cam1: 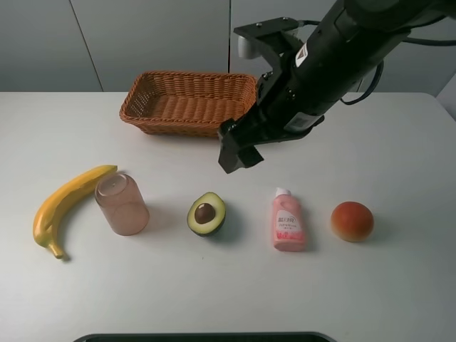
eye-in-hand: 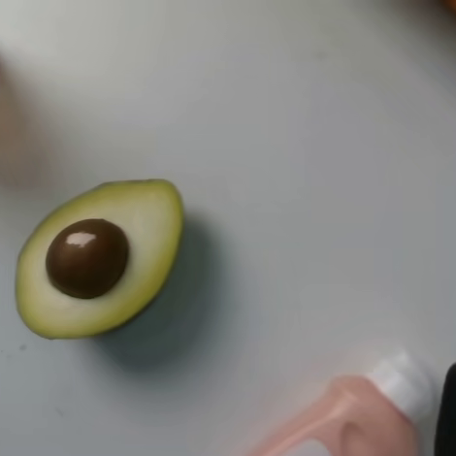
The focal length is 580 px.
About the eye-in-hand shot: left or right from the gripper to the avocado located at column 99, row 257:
left
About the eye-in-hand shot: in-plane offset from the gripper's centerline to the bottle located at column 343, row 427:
2 inches to the right and 4 inches down
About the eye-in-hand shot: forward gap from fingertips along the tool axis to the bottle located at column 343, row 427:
4 inches
